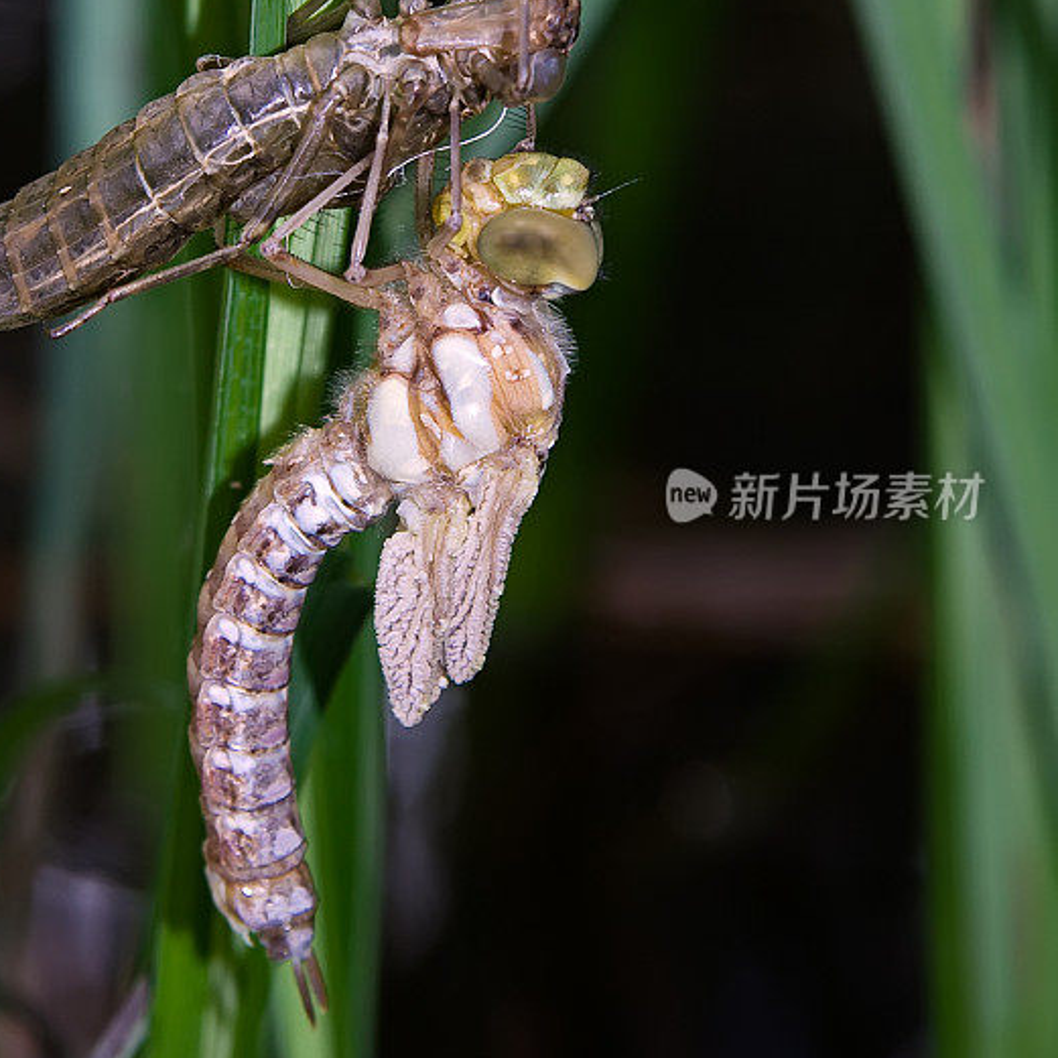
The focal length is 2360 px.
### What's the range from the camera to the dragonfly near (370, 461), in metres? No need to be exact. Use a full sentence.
Measured from the camera, the dragonfly near (370, 461) is 0.13 m away.

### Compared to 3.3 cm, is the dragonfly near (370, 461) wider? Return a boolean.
false

